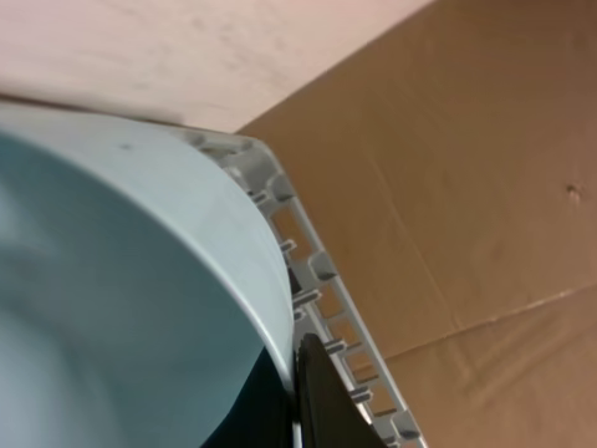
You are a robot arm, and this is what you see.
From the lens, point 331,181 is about 0.589 m away.
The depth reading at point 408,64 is 0.538 m.
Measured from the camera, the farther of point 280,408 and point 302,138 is point 302,138.
